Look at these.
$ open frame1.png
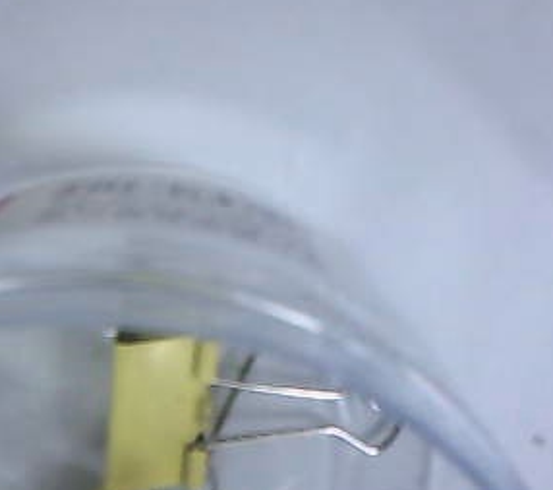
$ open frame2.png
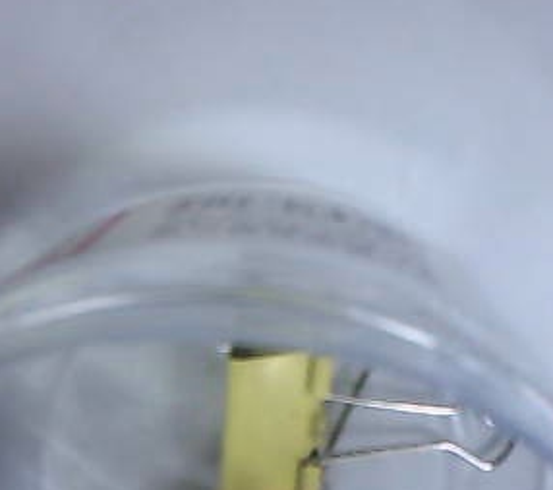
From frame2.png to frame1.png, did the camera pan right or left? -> right
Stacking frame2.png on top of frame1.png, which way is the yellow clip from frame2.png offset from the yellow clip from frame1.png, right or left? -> right
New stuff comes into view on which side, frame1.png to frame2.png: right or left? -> left
